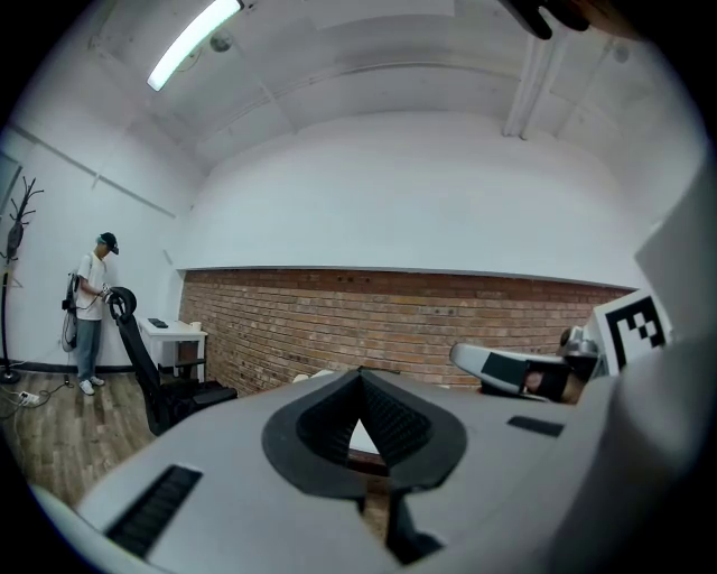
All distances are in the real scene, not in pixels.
Operator: Between point column 332, row 284 and point column 420, row 331, how far is it?
Robot: approx. 67.5 cm
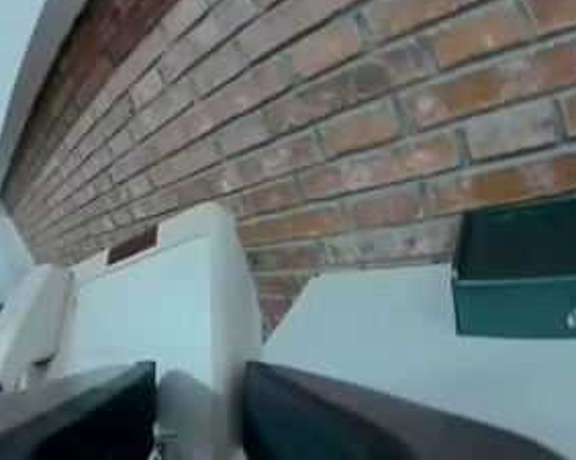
Operator: Between point column 199, row 219 and point column 297, row 1, how far is it?
Robot: approx. 40.2 cm
